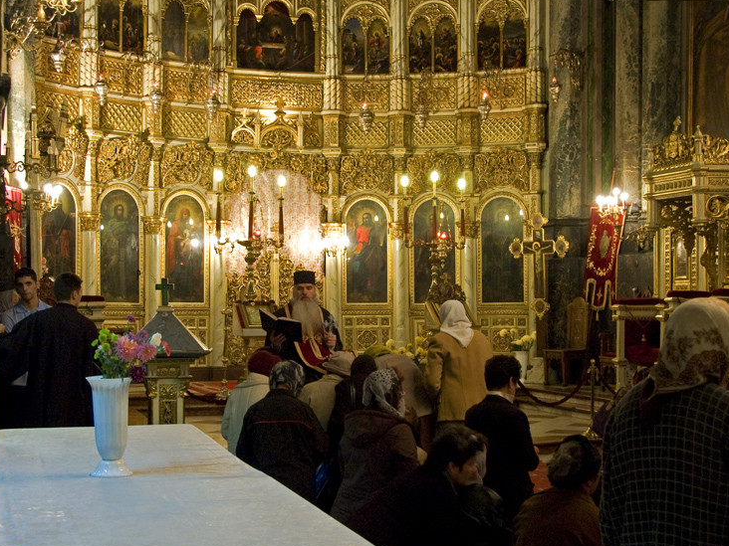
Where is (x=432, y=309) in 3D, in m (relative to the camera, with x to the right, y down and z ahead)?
(0.70, 0.38, 10.11)

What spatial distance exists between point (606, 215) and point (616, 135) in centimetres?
158

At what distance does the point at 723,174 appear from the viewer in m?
11.6

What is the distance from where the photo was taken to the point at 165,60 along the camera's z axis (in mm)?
18661

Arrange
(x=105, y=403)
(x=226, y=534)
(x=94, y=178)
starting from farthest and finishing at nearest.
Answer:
(x=94, y=178), (x=105, y=403), (x=226, y=534)

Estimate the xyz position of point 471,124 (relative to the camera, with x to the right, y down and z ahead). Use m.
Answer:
(2.13, -2.96, 19.55)

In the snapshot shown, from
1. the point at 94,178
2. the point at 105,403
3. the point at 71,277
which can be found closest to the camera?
the point at 105,403

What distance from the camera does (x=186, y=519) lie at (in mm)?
2529

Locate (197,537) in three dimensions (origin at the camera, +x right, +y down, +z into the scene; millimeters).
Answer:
(-399, 634, 2329)

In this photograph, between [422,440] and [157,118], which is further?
[157,118]

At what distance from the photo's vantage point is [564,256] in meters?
17.7

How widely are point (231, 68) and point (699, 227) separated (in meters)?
10.5

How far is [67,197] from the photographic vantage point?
1729cm

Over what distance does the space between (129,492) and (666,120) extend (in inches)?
568

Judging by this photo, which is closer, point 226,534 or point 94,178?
point 226,534

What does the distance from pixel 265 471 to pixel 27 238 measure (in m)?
10.6

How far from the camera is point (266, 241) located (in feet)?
55.5

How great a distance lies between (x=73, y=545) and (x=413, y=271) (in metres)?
17.4

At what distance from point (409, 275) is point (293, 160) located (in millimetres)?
3259

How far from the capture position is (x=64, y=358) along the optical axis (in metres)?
5.49

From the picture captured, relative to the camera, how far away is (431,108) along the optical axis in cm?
1992

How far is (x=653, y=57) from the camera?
53.1ft

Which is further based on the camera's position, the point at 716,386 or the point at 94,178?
the point at 94,178
